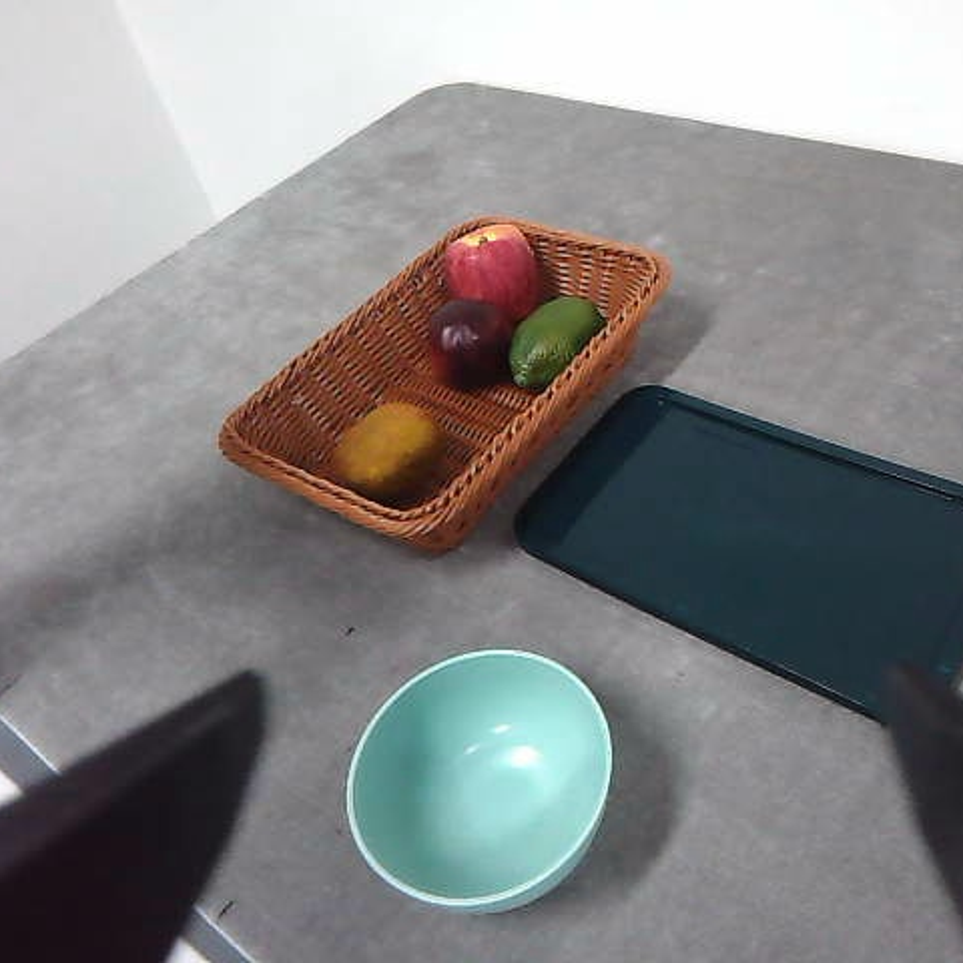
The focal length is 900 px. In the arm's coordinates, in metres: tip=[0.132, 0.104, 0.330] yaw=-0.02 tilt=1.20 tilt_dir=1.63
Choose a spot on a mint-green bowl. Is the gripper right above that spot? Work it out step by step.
Mint-green bowl: pixel (482, 779)
Where the gripper would land: below the image
Error right in the image ~ -0.102 m
Error up in the image ~ 0.159 m
Image right, in the arm's axes = (cos(yaw), sin(yaw)) = (cos(-0.02), sin(-0.02)) = (1.000, -0.020)
Image up, in the arm's axes = (-sin(yaw), cos(yaw)) = (0.020, 1.000)
Move = error right * image right + error up * image up = -0.102 * (1.000, -0.020) + 0.159 * (0.020, 1.000) = (-0.099, 0.161) m
New position = tip + move = (0.132, 0.104) + (-0.099, 0.161) = (0.033, 0.265) m
Distance to move = sqrt((-0.099)**2 + 0.161**2) = 0.189 m
Lined up (within 0.02 m)? 0.189 >= 0.02, so no
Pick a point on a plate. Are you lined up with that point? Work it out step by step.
Plate: pixel (771, 540)
Where the gripper would land: below the image
Error right in the image ~ 0.061 m
Error up in the image ~ 0.292 m
Image right, in the arm's axes = (cos(yaw), sin(yaw)) = (cos(-0.02), sin(-0.02)) = (1.000, -0.020)
Image up, in the arm's axes = (-sin(yaw), cos(yaw)) = (0.020, 1.000)
Move = error right * image right + error up * image up = 0.061 * (1.000, -0.020) + 0.292 * (0.020, 1.000) = (0.067, 0.291) m
New position = tip + move = (0.132, 0.104) + (0.067, 0.291) = (0.199, 0.395) m
Distance to move = sqrt(0.067**2 + 0.291**2) = 0.299 m
Lined up (within 0.02 m)? 0.299 >= 0.02, so no
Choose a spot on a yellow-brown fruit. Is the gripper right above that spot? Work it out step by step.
Yellow-brown fruit: pixel (390, 448)
Where the gripper would land: below the image
Error right in the image ~ -0.158 m
Error up in the image ~ 0.345 m
Image right, in the arm's axes = (cos(yaw), sin(yaw)) = (cos(-0.02), sin(-0.02)) = (1.000, -0.020)
Image up, in the arm's axes = (-sin(yaw), cos(yaw)) = (0.020, 1.000)
Move = error right * image right + error up * image up = -0.158 * (1.000, -0.020) + 0.345 * (0.020, 1.000) = (-0.151, 0.348) m
New position = tip + move = (0.132, 0.104) + (-0.151, 0.348) = (-0.019, 0.452) m
Distance to move = sqrt((-0.151)**2 + 0.348**2) = 0.379 m
Lined up (within 0.02 m)? 0.379 >= 0.02, so no
